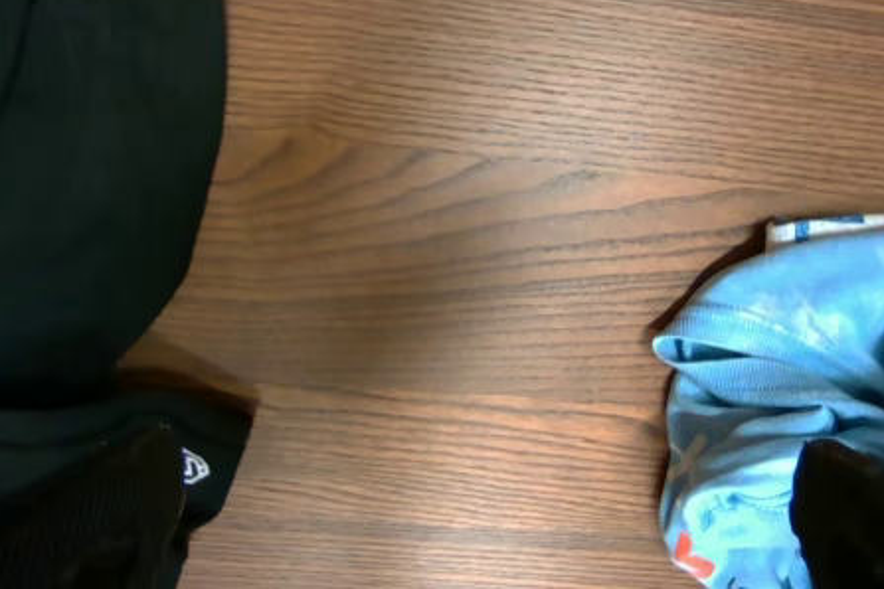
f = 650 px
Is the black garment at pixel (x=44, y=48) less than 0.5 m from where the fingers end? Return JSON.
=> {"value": true}
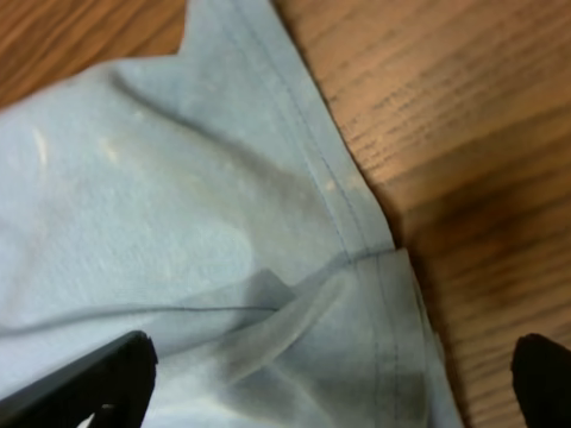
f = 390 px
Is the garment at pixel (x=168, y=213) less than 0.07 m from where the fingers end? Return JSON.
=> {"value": false}
